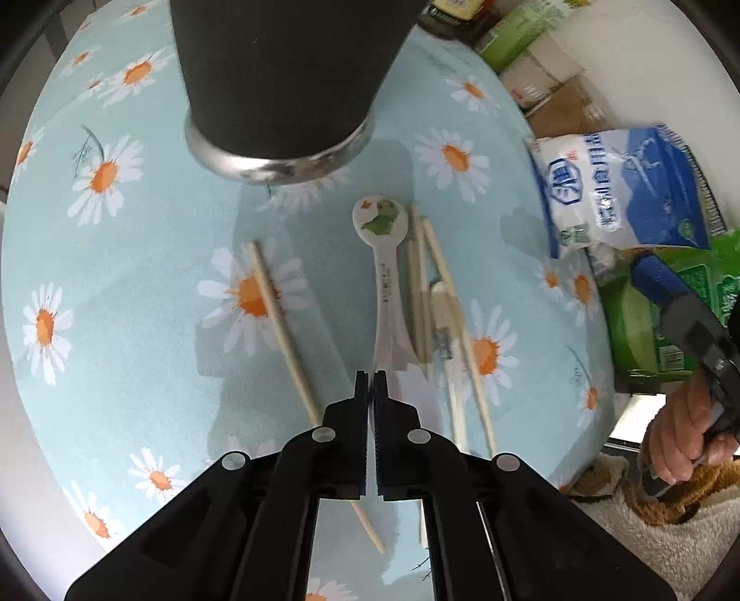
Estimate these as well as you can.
depth to the daisy tablecloth near 138,277 ... 109mm
depth at the black utensil cup near 278,92 ... 81mm
camera-to-decorated ceramic spoon near 382,258 distance ... 146mm
estimated depth of the spot at pixel 149,465 ... 100mm
relative depth the spot at pixel 613,365 wrt the spot at pixel 442,314 ... 70mm
distant one of the spot at pixel 317,385, the spot at pixel 537,137 ... the spot at pixel 537,137
